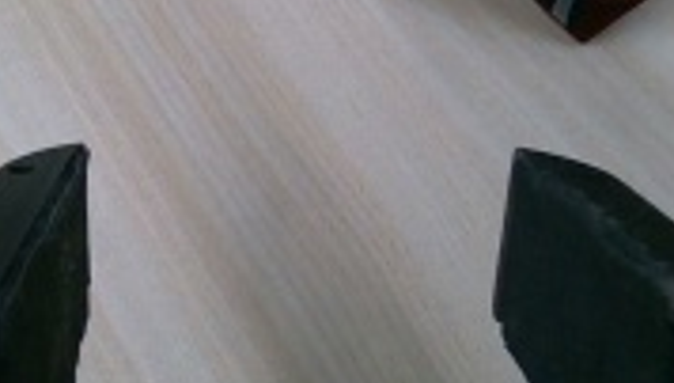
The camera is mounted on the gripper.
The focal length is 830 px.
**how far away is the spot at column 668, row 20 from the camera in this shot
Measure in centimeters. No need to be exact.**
18 cm

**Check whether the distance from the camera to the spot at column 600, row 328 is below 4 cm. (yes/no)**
no

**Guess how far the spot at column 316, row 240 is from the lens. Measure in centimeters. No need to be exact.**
17 cm

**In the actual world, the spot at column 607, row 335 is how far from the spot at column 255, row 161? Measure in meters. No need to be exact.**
0.10 m

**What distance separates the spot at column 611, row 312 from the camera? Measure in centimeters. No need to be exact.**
8 cm

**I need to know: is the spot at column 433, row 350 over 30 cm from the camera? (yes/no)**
no

